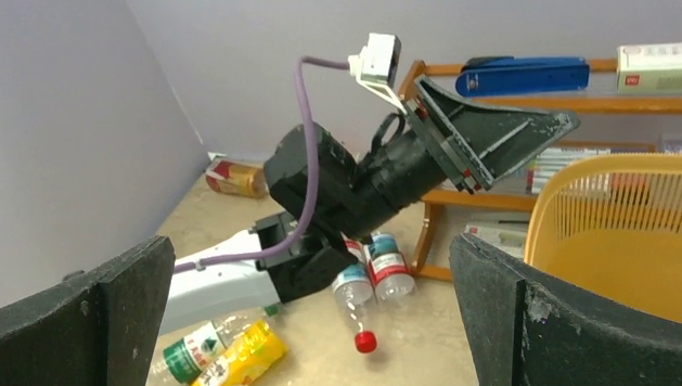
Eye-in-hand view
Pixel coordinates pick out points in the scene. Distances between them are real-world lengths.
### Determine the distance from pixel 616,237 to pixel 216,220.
Close to 76.5 centimeters.

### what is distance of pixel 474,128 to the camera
The depth is 36.0 centimeters.

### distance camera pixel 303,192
About 38.5 centimeters.

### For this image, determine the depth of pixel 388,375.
Looks like 68.3 centimeters.

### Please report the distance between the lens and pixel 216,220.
I'd say 102.9 centimeters.

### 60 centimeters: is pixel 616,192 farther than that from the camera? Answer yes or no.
no

